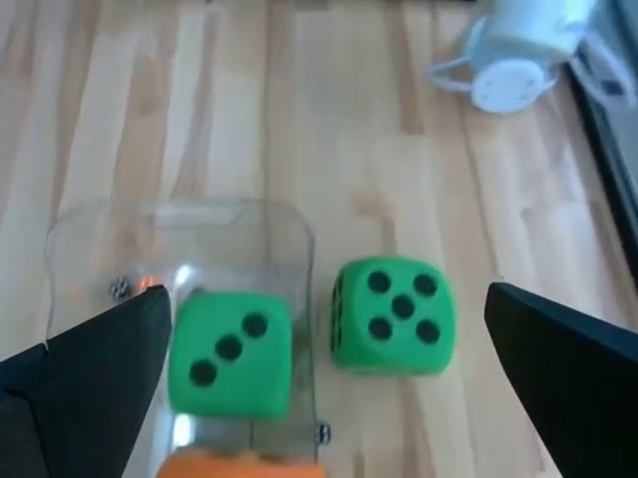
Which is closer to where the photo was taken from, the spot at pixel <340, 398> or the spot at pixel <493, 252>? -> the spot at pixel <340, 398>
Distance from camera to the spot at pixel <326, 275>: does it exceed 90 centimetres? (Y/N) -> N
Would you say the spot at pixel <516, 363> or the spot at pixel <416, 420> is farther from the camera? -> the spot at pixel <416, 420>
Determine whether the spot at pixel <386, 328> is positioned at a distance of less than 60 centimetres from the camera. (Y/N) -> Y
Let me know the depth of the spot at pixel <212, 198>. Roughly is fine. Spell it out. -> forty centimetres
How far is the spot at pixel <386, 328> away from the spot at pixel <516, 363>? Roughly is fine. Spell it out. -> twenty centimetres
